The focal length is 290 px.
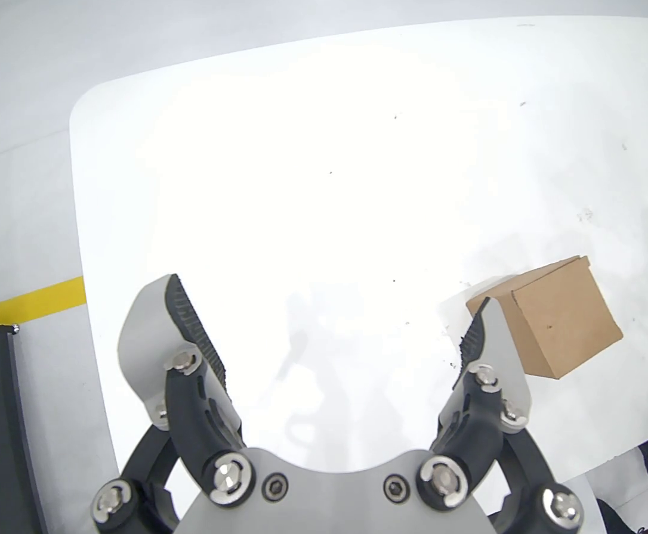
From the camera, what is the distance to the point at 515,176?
1.125 feet

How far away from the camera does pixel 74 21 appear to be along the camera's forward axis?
1.133 meters

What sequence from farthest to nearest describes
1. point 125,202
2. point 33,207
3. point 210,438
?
point 33,207
point 125,202
point 210,438

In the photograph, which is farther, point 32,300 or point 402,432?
point 32,300

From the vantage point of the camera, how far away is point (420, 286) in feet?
1.013

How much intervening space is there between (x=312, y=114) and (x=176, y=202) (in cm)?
18.6

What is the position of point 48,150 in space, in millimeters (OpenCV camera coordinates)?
(-909, -387, 926)

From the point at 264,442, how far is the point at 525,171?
430 mm

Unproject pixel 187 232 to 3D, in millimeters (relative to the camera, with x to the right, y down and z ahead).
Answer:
(-146, -37, 311)

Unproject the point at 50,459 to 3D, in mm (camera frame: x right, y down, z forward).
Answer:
(-754, 522, 701)

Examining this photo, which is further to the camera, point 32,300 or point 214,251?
point 32,300

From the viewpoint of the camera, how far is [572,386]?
290mm

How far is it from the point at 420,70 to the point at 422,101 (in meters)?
0.046

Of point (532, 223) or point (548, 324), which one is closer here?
point (548, 324)

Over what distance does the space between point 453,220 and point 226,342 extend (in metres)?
0.283

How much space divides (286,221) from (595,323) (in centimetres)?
30.7

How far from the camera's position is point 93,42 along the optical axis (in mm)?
1115

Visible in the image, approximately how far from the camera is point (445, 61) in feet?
1.223

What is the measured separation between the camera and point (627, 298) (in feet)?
1.036

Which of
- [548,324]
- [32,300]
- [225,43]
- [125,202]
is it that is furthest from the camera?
[225,43]

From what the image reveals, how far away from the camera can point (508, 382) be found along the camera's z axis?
0.078 metres

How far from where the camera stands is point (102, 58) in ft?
3.614

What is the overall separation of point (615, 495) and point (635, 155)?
1174 mm
